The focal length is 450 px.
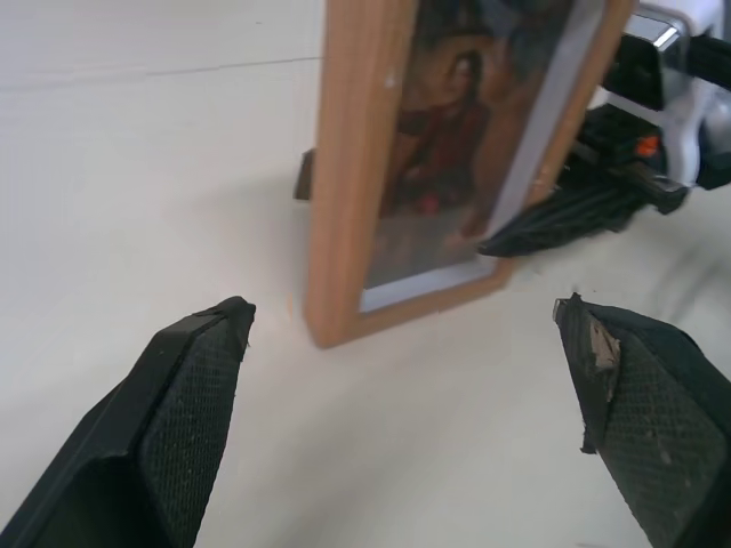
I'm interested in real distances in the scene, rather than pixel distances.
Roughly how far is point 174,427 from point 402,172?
0.13 metres

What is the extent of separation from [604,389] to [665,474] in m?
0.02

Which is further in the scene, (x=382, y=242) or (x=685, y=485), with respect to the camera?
(x=382, y=242)

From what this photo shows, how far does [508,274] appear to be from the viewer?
253 mm

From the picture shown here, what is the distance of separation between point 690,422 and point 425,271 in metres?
0.16

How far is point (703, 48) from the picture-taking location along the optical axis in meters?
0.19

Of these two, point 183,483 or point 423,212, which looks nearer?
point 183,483

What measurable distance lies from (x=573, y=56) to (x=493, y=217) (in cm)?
7.4

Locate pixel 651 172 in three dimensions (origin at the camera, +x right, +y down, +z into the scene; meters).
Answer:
(0.138, -0.050, 0.215)

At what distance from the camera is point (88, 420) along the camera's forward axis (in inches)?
2.45

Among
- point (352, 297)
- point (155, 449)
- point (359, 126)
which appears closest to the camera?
point (155, 449)

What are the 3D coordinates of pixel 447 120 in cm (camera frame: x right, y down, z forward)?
(3.0, -5.8, 16.7)

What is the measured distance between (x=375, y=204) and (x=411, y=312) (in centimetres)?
7.7

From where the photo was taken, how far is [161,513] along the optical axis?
0.06m

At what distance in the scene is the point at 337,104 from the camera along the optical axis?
5.86 inches

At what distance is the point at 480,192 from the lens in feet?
0.66

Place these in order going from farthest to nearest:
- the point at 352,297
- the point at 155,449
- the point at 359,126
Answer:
the point at 352,297
the point at 359,126
the point at 155,449

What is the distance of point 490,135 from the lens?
0.18m

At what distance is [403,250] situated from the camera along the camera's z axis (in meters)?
0.20

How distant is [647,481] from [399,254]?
14.3 centimetres

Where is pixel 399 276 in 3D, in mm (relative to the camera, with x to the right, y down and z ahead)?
(16, 0, 216)

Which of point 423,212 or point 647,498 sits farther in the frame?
point 423,212

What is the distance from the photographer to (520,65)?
0.17 meters
